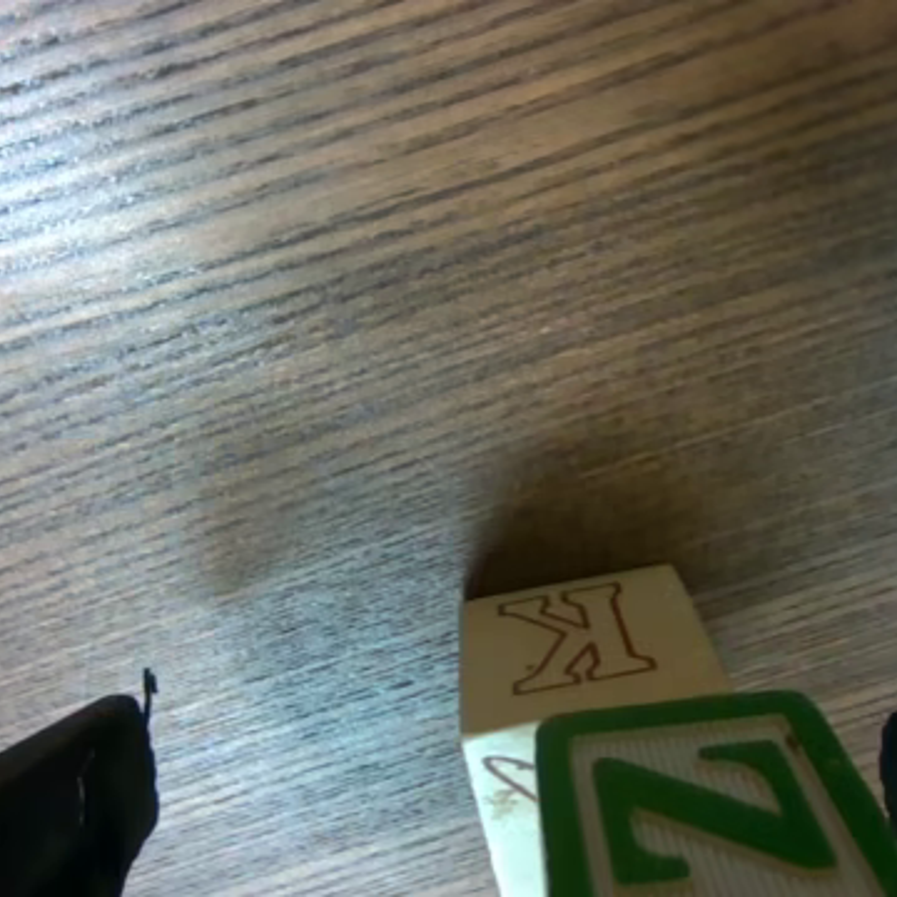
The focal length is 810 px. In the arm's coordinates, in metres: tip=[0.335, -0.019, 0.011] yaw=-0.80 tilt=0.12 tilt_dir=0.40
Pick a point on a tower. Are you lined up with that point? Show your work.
Tower: pixel (594, 686)
Spot straight below the gripper: (525, 737)
Gap right in the picture ≈ 0.007 m
Gap up in the picture ≈ 0.007 m
Picture right, in the arm's axes = (cos(yaw), sin(yaw)) = (cos(-0.80), sin(-0.80)) = (0.697, -0.717)
Picture up, in the arm's axes = (-sin(yaw), cos(yaw)) = (0.717, 0.697)
Move = gap right × picture right + gap up × picture up = 0.007 × (0.697, -0.717) + 0.007 × (0.717, 0.697) = (0.010, 0.000) m
Target = tip + move = (0.335, -0.019) + (0.010, 0.000) = (0.345, -0.019) m
Length of the move = √(0.010² + 0.000²) = 0.010 m
Lined up (within 0.02 m)? 0.010 < 0.02, so yes
